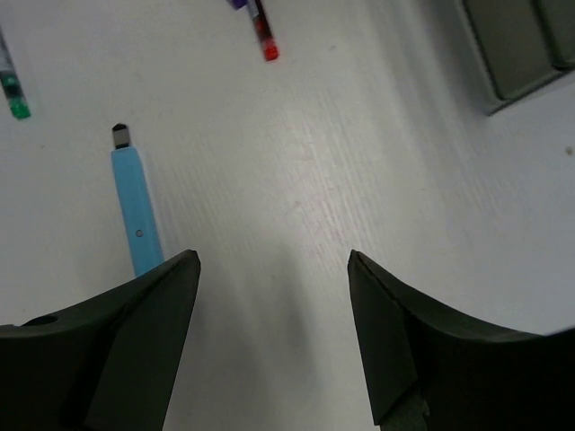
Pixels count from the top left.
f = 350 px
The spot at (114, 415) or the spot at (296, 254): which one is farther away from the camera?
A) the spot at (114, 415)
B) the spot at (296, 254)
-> B) the spot at (296, 254)
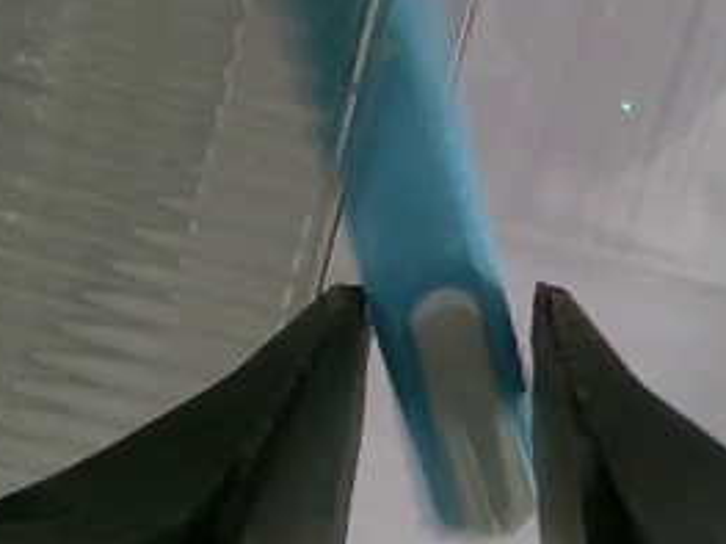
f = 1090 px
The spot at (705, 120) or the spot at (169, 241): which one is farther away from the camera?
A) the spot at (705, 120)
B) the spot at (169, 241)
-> A) the spot at (705, 120)
